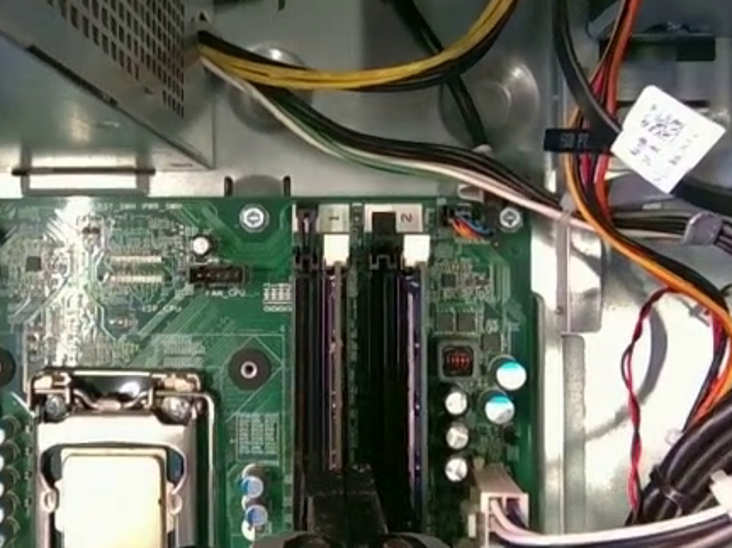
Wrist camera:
* **camera depth of the surface at (253, 65) (centimeters):** 17.1
* **camera depth of the surface at (184, 389) (centimeters):** 18.9
* **camera depth of the CPU socket located at (111, 499) (centimeters):** 18.5
* **camera depth of the surface at (289, 391) (centimeters):** 18.8
* **camera depth of the surface at (242, 260) (centimeters):** 19.1
* **camera depth of the surface at (355, 243) (centimeters):** 18.2
* **the surface at (433, 72) vs the surface at (131, 9) closest:** surface at (131, 9)
* **point-to-point distance the CPU socket located at (111, 499)–the surface at (131, 9) (centimeters):** 13.3
